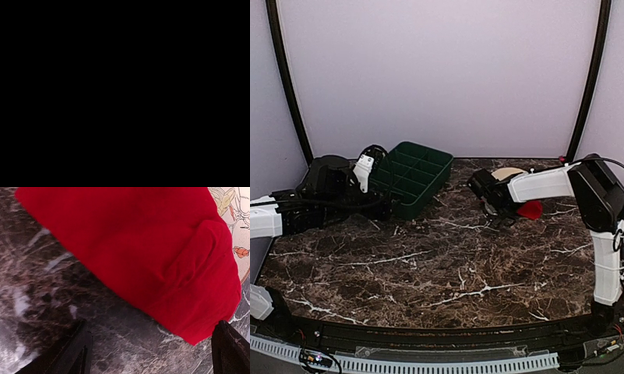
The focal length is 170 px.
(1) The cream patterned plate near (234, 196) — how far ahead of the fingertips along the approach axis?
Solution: approx. 5.5 in
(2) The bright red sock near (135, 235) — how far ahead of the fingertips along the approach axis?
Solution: approx. 0.7 in
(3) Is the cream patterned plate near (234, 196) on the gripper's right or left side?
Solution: right
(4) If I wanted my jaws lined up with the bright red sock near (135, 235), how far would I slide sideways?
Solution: left 0.3 in
